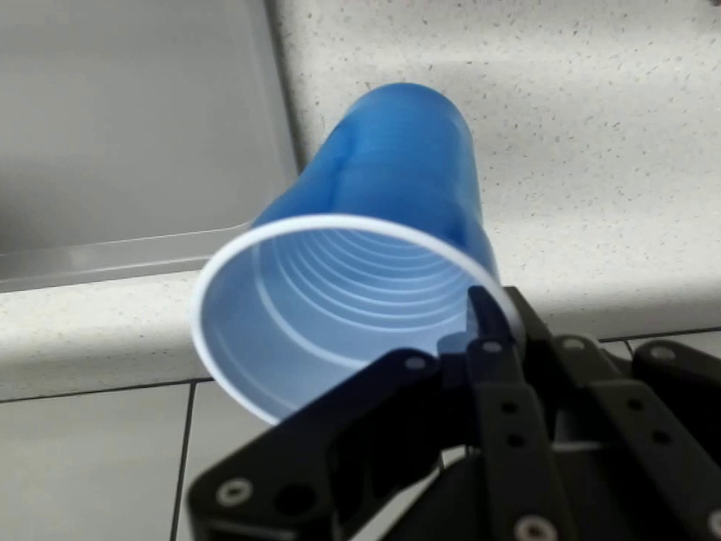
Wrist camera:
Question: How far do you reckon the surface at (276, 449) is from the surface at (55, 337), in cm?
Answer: Roughly 40.4 centimeters

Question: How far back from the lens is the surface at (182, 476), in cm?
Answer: Roughly 44.0 centimeters

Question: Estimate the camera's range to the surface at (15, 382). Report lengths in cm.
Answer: Roughly 47.1 centimeters

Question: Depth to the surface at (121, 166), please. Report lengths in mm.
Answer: Roughly 324 millimeters

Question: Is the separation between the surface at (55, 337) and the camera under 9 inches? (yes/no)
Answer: No

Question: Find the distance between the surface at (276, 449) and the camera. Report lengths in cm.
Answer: Roughly 9.4 centimeters

